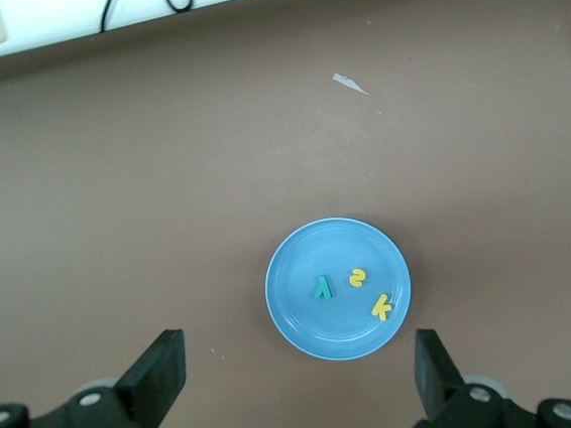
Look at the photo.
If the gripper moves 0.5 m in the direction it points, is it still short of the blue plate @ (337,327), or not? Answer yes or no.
No
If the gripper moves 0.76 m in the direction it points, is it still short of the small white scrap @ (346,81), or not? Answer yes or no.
No
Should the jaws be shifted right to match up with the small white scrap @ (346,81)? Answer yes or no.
Yes
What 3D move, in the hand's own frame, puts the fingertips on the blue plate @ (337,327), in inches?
Right by 1.0 in, down by 6.5 in, forward by 14.7 in
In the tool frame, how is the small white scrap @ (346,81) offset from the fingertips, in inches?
Right by 1.5 in, up by 7.2 in, forward by 15.8 in
